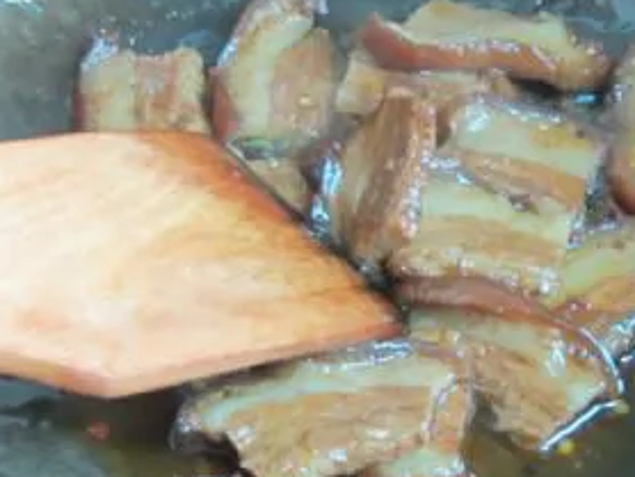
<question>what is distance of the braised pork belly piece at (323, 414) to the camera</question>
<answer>498 millimeters</answer>
